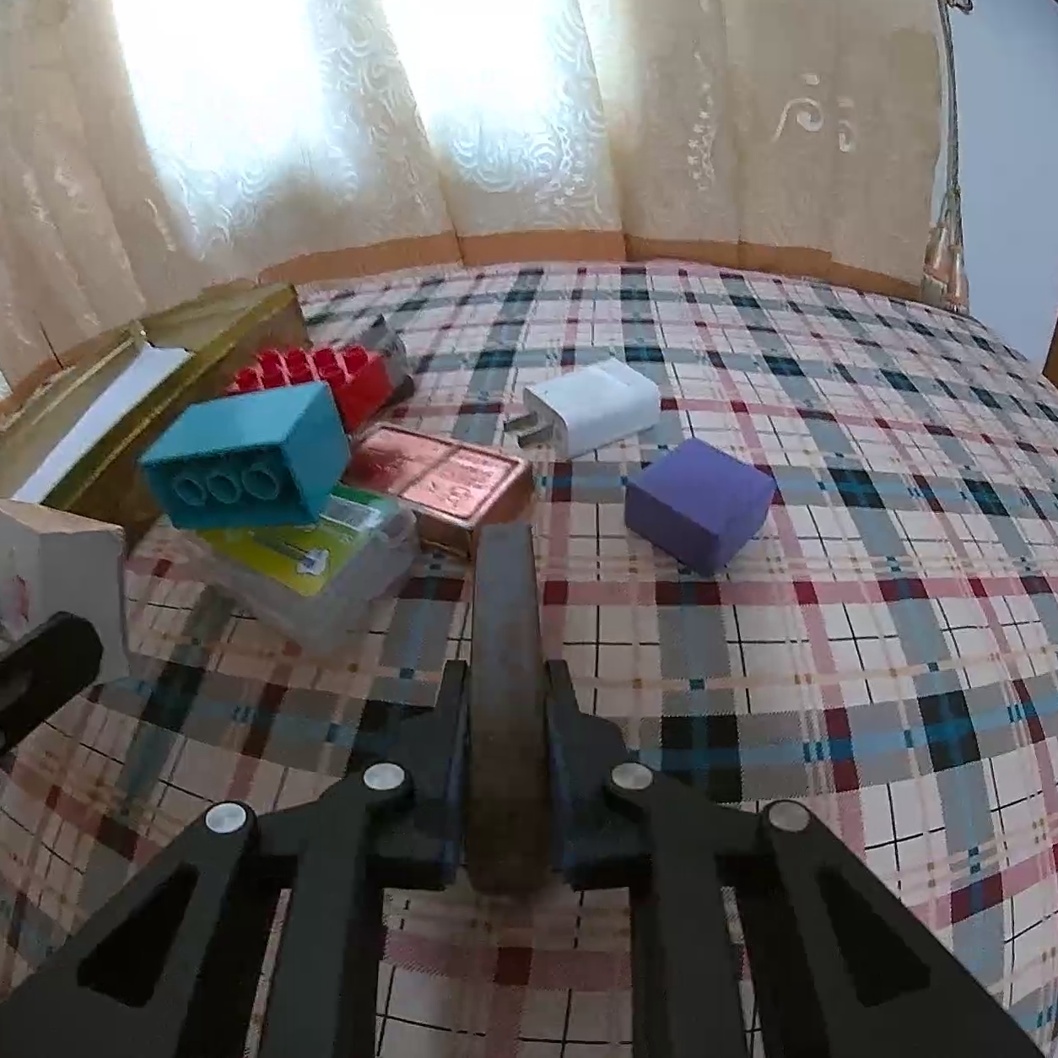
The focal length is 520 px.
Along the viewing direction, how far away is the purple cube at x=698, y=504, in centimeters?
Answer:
15.4 cm
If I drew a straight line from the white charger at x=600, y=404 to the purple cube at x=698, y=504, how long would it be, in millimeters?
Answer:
64 mm
